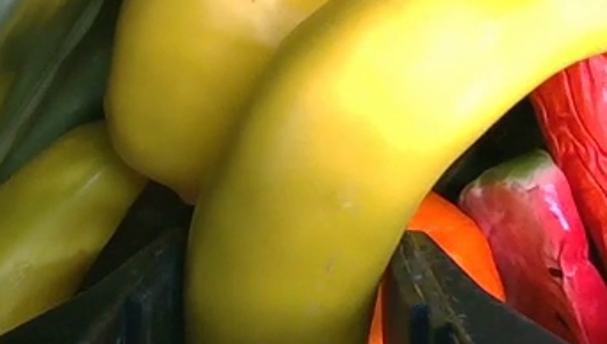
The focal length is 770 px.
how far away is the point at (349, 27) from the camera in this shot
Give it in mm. 113
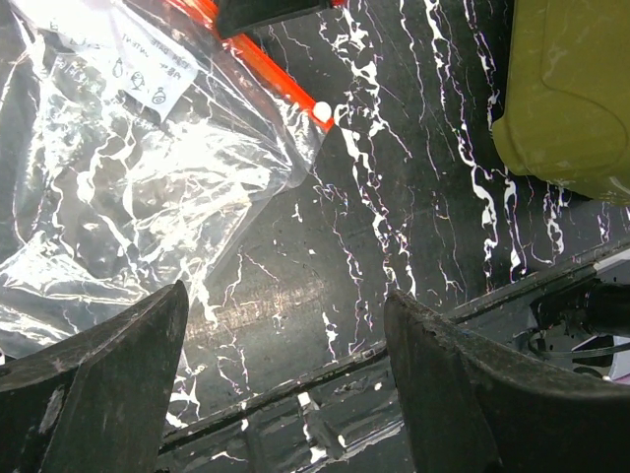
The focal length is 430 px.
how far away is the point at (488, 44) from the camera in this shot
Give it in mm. 470
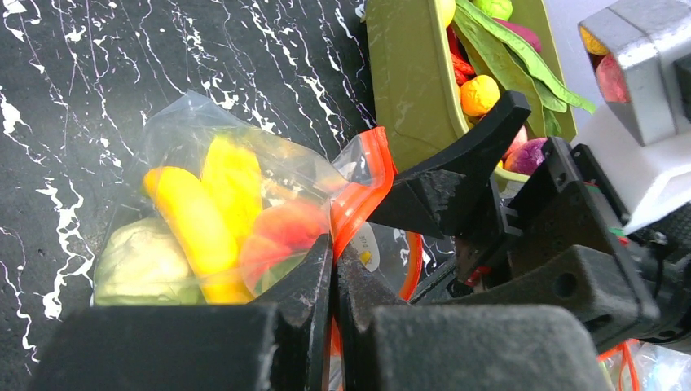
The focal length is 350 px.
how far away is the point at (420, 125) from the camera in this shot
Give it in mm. 413
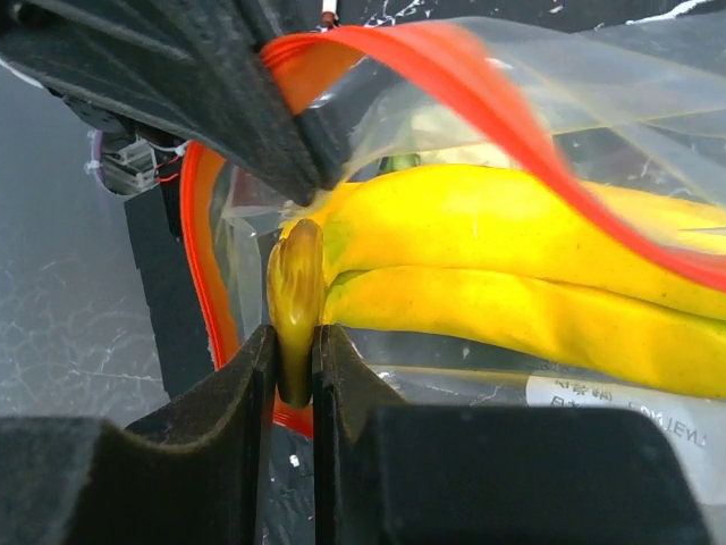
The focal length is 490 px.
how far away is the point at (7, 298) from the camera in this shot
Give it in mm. 439
